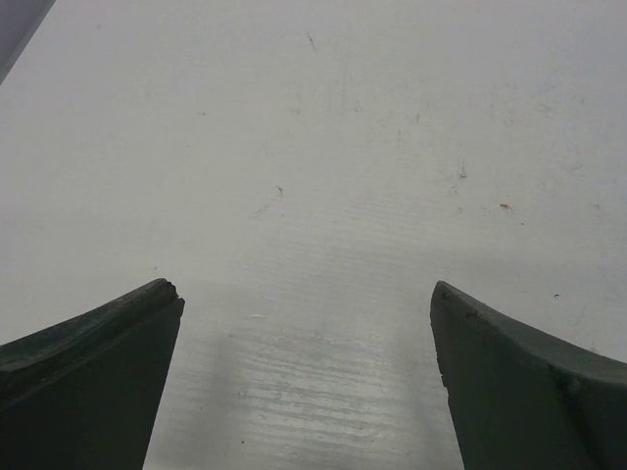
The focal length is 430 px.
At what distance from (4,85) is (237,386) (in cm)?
25.1

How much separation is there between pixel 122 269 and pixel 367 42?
0.205 metres

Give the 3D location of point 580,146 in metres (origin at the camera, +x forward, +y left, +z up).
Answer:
(0.231, -0.147, 0.049)

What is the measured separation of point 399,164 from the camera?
0.231 metres

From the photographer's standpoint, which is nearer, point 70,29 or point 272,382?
point 272,382

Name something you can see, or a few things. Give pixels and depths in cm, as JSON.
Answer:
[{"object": "white table", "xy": [392, 147], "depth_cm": 23.6}]

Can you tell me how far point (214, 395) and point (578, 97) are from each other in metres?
0.258

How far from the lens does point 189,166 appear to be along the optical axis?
23.6 centimetres

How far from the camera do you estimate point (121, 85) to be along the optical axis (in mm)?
270

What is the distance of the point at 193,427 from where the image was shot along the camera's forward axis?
173mm

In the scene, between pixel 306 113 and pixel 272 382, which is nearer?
pixel 272 382

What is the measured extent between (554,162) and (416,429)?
0.158 metres

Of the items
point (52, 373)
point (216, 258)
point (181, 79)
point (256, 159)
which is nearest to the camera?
point (52, 373)

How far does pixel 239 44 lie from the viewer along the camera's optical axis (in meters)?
0.283

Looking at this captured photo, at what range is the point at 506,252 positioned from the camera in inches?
8.01

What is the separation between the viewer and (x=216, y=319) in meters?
0.194

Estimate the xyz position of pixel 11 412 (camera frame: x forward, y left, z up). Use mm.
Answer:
(65, 47, -28)

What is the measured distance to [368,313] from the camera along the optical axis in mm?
193
